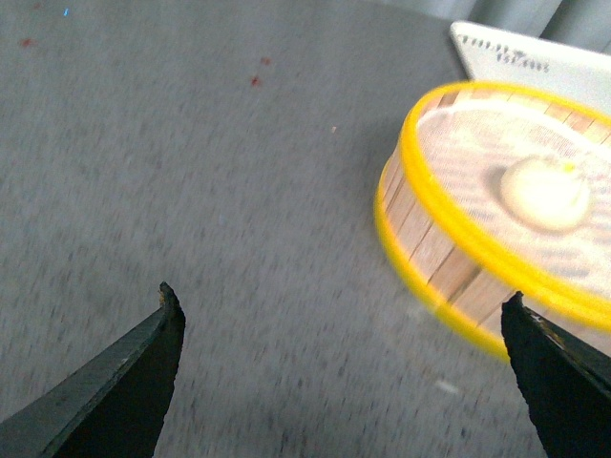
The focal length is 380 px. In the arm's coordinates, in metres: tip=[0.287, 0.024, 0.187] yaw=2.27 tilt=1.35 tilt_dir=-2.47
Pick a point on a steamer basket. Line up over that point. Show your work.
Steamer basket: at (454, 245)
Where the gripper would land: (292, 441)
Error right in the image ~ 0.074 m
Error up in the image ~ 0.077 m
Image right, in the arm's axes = (cos(yaw), sin(yaw)) = (cos(2.27), sin(2.27)) = (-0.644, 0.765)
Image up, in the arm's axes = (-sin(yaw), cos(yaw)) = (-0.765, -0.644)
Move = error right * image right + error up * image up = 0.074 * (-0.644, 0.765) + 0.077 * (-0.765, -0.644) = (-0.107, 0.007) m
Goal = tip + move = (0.287, 0.024) + (-0.107, 0.007) = (0.180, 0.031) m
Distance to move = sqrt((-0.107)**2 + 0.007**2) = 0.107 m
Lined up before the move (within 0.02 m)? 0.107 >= 0.02, so no
